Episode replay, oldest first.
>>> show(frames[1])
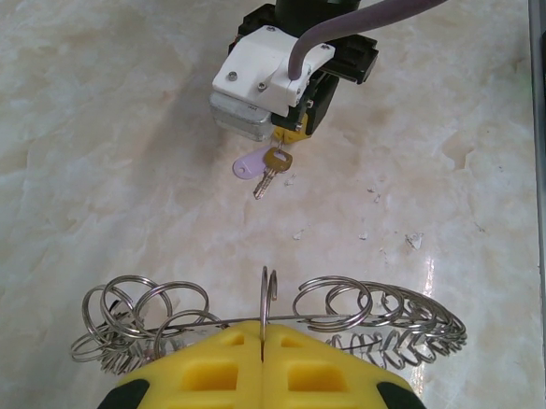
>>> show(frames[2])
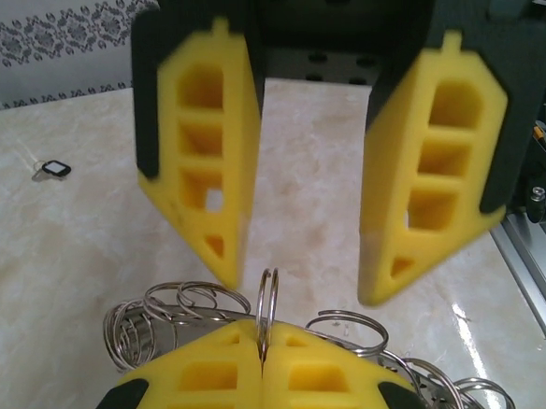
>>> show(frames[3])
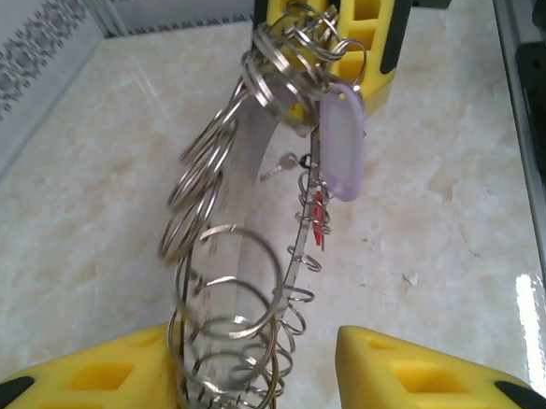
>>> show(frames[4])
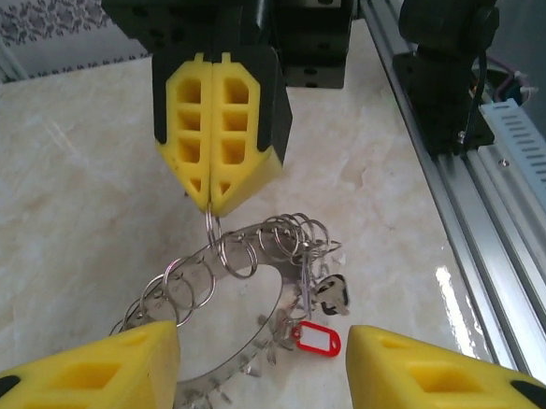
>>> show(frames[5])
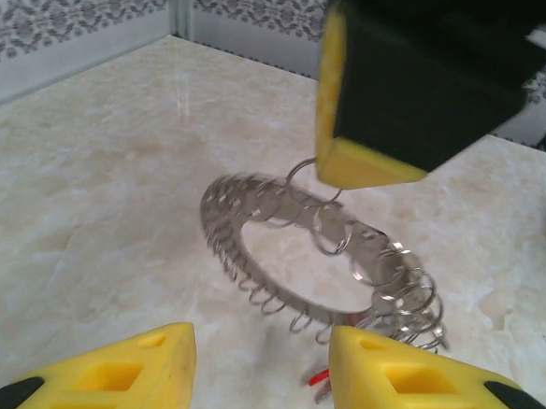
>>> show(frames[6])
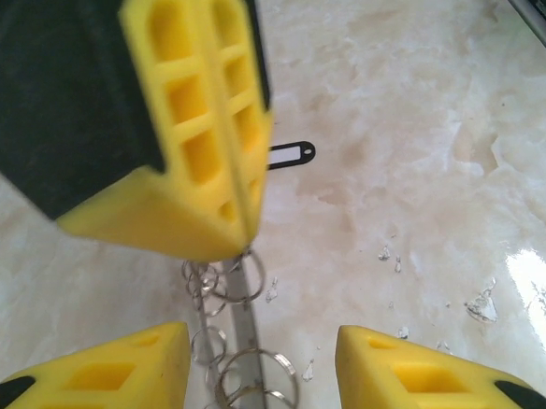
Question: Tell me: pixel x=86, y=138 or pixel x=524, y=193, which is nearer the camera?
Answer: pixel x=86, y=138

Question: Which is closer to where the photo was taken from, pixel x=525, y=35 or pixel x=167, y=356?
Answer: pixel x=167, y=356

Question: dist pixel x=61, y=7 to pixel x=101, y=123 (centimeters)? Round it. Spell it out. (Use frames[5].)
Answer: twenty-three centimetres

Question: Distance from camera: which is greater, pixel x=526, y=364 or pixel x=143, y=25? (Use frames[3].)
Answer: pixel x=143, y=25

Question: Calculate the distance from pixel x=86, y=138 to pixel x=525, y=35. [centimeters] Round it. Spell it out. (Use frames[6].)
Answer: thirty-five centimetres

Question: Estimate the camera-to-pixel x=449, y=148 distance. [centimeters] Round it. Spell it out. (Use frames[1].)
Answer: thirty-five centimetres

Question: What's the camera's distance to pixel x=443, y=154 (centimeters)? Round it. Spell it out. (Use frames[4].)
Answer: forty-one centimetres

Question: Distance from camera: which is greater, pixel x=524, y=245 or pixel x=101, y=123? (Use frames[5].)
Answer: pixel x=101, y=123

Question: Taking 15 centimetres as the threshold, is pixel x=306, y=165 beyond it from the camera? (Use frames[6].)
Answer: yes

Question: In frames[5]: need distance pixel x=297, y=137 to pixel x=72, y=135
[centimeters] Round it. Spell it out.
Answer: twenty-nine centimetres

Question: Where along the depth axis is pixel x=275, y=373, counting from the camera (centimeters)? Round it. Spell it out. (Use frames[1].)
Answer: seven centimetres

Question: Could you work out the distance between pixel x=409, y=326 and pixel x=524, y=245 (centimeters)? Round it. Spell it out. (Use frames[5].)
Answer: thirty-one centimetres

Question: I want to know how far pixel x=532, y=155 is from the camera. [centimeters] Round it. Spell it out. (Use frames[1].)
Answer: thirty-six centimetres

